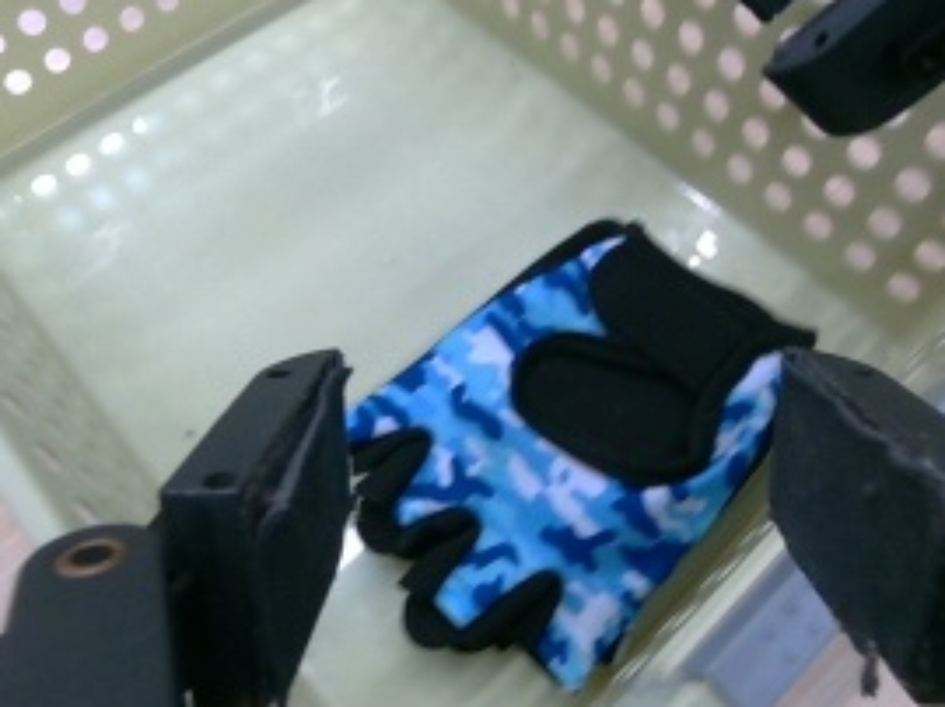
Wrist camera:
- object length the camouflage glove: 119 mm
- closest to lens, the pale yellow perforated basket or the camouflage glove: the camouflage glove
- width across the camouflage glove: 83 mm
